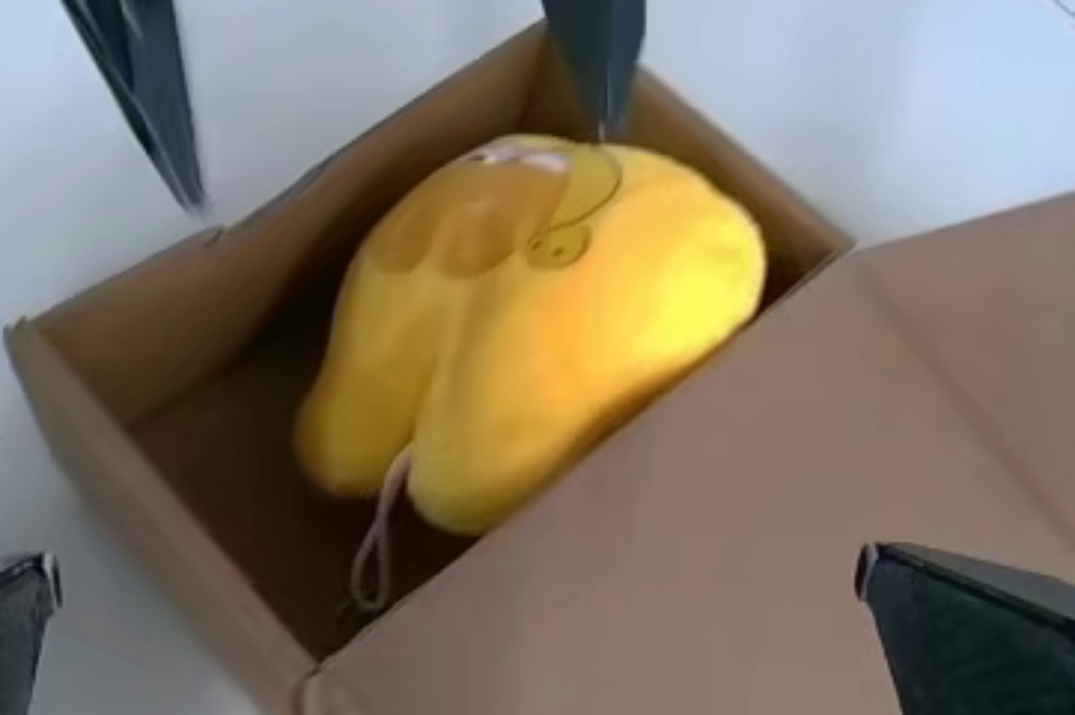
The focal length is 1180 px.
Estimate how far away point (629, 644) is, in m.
0.197
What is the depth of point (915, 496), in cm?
21.7
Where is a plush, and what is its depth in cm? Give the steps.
Location: (546, 278)
Endpoints: (308, 475), (686, 170)
Span in pixels = √((686 - 308)² + (475 - 170)²) = 486 px
Physical span ≈ 10.0 cm
Distance = focal length · physical span / span in pixels = 1180 · 10.0 / 486 = 24.3 cm
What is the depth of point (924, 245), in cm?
24.2
